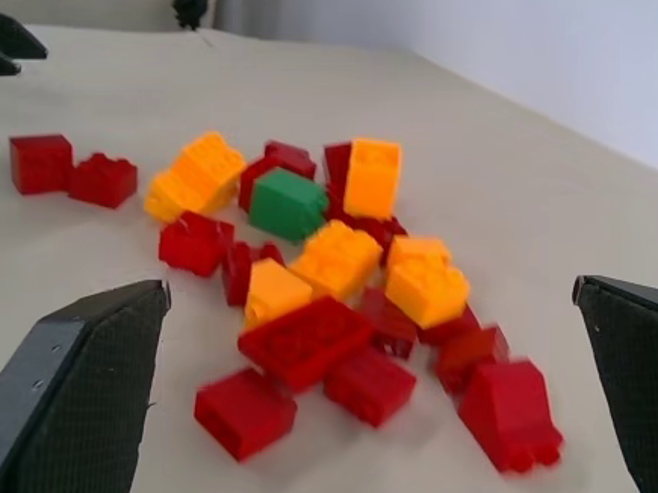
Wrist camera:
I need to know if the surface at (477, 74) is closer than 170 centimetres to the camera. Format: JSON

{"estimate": true}

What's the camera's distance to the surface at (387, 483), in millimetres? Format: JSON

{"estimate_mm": 233}

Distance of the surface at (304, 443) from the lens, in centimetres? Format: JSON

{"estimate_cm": 24.3}

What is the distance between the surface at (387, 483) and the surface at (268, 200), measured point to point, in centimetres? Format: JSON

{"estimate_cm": 19.5}

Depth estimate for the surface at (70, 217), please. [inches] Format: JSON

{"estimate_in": 13.9}

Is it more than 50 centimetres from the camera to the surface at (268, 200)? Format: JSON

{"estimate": false}

